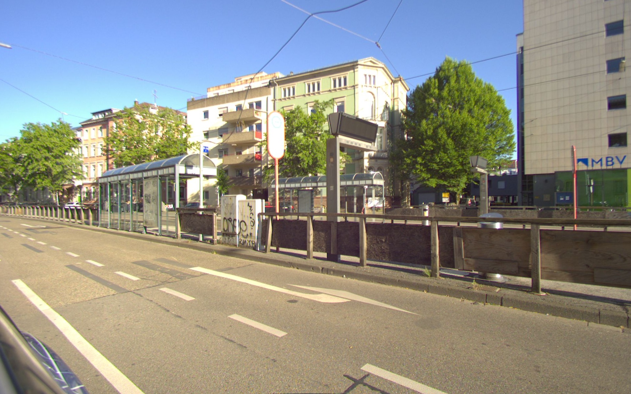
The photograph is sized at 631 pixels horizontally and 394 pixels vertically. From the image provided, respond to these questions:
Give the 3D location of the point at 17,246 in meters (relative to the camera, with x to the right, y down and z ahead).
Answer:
(-10.05, 1.69, 11.24)

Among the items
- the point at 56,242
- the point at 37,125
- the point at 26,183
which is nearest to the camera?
the point at 56,242

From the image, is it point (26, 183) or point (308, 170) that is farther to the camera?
point (26, 183)

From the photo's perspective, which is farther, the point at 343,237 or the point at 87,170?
the point at 87,170

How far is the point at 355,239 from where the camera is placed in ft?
21.8

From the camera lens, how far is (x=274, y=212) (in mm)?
8256

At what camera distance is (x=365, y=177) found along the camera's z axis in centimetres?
1869

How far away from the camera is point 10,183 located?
62217mm

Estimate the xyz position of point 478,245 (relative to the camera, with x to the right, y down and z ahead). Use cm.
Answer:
(262, 75, 512)

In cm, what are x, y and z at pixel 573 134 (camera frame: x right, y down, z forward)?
(2506, -567, 3120)

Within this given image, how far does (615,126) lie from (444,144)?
1566 centimetres

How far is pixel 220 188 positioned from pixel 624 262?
144 ft

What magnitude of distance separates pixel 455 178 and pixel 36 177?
6609 cm

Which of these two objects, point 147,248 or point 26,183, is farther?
point 26,183

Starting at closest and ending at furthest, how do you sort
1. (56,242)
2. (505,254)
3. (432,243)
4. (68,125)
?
1. (505,254)
2. (432,243)
3. (56,242)
4. (68,125)

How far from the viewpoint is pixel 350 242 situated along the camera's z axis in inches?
264

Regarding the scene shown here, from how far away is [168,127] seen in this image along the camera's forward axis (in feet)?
141

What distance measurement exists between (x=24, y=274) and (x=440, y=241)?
8.18 metres

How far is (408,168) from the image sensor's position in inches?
1192

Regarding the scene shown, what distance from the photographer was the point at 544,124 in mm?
32690

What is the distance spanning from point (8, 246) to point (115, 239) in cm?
327

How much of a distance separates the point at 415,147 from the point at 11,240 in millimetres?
30215

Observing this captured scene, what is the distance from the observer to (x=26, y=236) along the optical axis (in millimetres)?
14557
